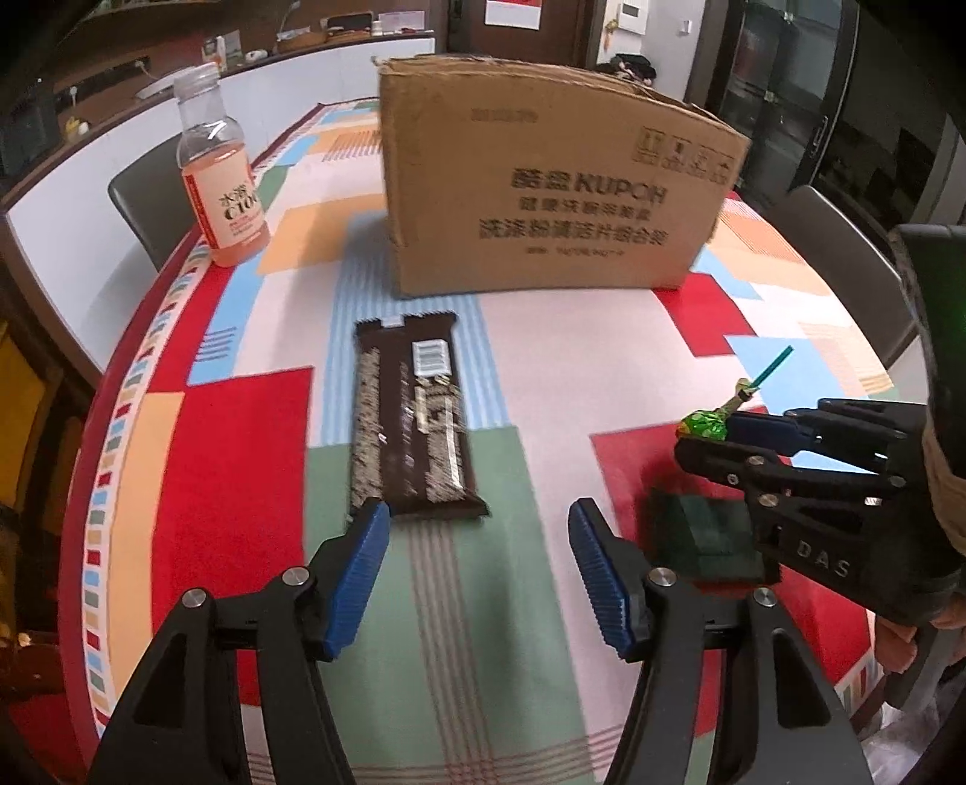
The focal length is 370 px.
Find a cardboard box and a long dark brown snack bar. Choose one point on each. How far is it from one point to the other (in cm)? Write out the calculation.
Cardboard box: pixel (544, 182), depth ≈ 17.8 cm
Long dark brown snack bar: pixel (414, 420), depth ≈ 17.5 cm
Gap across the image ≈ 14.9 cm
Depth gap = 17.8 − 17.5 = 0.3 cm
Total distance = √(gap across the image² + depth gap²) = √(14.9² + 0.3²) = 14.9 cm
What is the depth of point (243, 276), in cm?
26.0
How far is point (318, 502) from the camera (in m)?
0.165
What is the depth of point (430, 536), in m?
0.160
